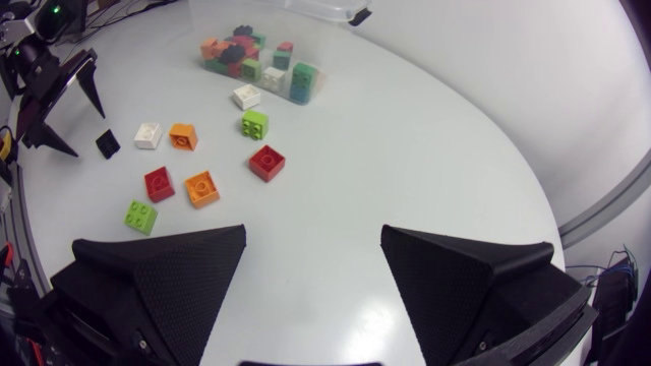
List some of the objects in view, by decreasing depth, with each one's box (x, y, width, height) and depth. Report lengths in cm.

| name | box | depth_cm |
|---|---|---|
| teal toy brick | [205, 58, 23, 16] | 36.2 |
| white toy brick | [261, 67, 25, 26] | 34.1 |
| teal toy brick | [241, 58, 20, 24] | 34.0 |
| orange toy brick | [200, 38, 18, 22] | 33.1 |
| orange toy brick | [212, 41, 23, 17] | 32.9 |
| white toy brick | [233, 84, 28, 26] | 32.9 |
| teal toy brick | [289, 62, 29, 43] | 31.3 |
| red toy brick | [245, 48, 14, 12] | 31.1 |
| teal toy brick | [273, 51, 18, 19] | 30.3 |
| red toy brick | [231, 36, 24, 13] | 29.5 |
| lime green toy brick | [241, 110, 28, 30] | 29.1 |
| red toy brick | [249, 145, 36, 37] | 28.5 |
| clear plastic container | [192, 0, 178, 105] | 28.4 |
| orange toy brick | [169, 123, 28, 27] | 26.3 |
| white toy brick | [134, 123, 28, 26] | 26.2 |
| orange toy brick | [185, 171, 35, 37] | 24.8 |
| red toy brick | [144, 167, 31, 35] | 22.7 |
| lime green toy brick | [124, 200, 34, 36] | 20.3 |

